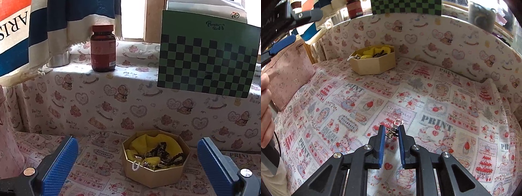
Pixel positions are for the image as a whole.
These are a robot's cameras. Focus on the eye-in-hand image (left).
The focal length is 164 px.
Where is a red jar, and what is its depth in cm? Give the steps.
Pixel: (102, 47)
Edges: (90, 48), (116, 48)
Span in the image = 116 - 90 = 26 px
Physical span ≈ 5.6 cm
Depth = focal length * physical span / span in the image = 164 * 5.6 / 26 = 35.3 cm
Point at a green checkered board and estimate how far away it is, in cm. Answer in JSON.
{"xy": [206, 64], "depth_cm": 25.0}
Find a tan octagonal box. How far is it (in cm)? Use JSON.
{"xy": [155, 170], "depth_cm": 22.7}
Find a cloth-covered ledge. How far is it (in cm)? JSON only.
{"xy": [163, 101], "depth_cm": 32.0}
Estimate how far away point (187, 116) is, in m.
0.324
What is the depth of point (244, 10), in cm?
22.7
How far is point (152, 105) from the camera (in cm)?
33.1
